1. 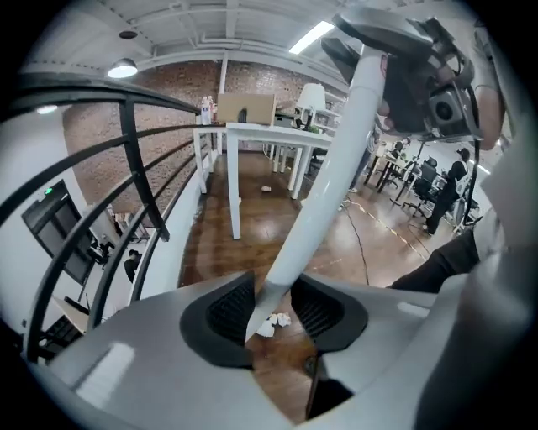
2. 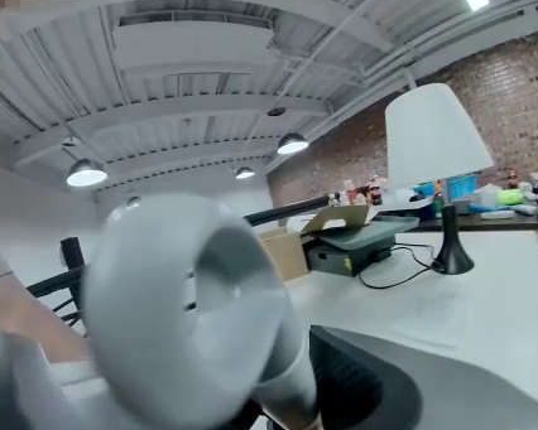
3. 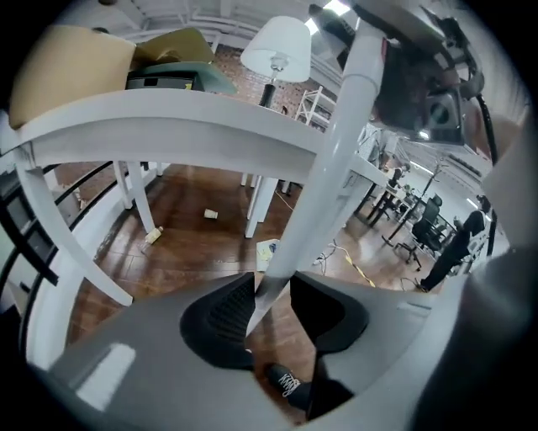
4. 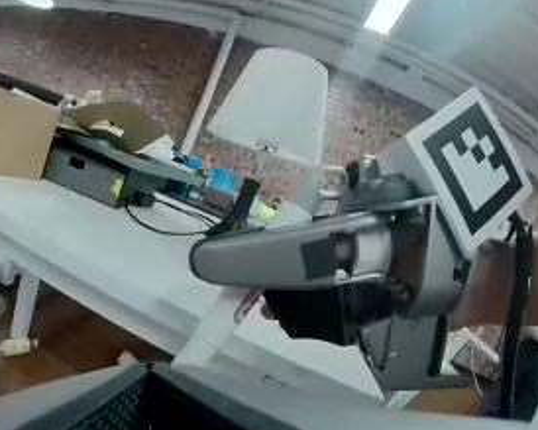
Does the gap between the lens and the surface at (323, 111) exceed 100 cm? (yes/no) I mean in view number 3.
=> yes
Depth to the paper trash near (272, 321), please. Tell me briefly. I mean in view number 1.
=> The paper trash near (272, 321) sits about 52.3 cm away.
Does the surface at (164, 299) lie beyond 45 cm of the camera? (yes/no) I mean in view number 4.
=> no
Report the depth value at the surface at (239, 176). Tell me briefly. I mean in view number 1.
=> Estimated at 191.2 cm.
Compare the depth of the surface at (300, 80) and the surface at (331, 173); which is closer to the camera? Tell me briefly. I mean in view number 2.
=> That's the surface at (300, 80).
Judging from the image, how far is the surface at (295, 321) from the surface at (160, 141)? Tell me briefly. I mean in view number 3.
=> It's about 87.4 cm.
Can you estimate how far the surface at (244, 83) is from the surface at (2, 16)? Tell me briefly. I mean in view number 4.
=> They're about 543.7 cm apart.
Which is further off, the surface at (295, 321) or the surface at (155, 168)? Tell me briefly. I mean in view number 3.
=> the surface at (155, 168)
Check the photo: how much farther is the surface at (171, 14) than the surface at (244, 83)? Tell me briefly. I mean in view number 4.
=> It's 251.5 cm farther away.
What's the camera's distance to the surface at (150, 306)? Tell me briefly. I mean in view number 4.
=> Its depth is about 24.9 cm.
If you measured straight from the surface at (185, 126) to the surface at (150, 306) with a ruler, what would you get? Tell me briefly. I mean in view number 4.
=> Roughly 321.3 cm.
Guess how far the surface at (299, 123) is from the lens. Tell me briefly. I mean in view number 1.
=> 205.7 cm or so.
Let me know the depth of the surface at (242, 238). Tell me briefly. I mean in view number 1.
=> It's 96.0 cm away.
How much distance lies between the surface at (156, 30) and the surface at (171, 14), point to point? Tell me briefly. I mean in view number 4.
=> My estimate is 26.6 cm.
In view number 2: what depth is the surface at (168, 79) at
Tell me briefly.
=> Around 219.1 cm.
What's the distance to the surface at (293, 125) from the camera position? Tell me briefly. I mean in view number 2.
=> 475.4 cm.
